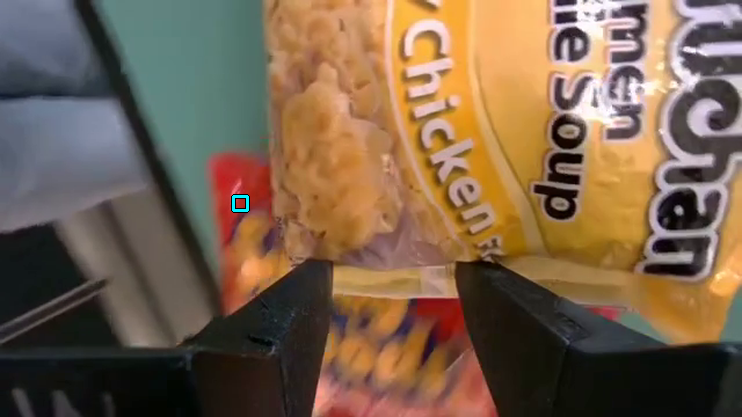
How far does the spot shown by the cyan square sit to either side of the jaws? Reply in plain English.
Seen from the wrist camera, the spot shown by the cyan square is offset from the fingertips by 2.3in to the left.

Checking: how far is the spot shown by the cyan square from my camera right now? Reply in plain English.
The z-distance from the camera to the spot shown by the cyan square is 5.6in.

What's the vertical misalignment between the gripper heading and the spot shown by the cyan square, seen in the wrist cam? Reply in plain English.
The up/down move of the end effector in its own frame that lines it up with the spot shown by the cyan square is 0.3in up.

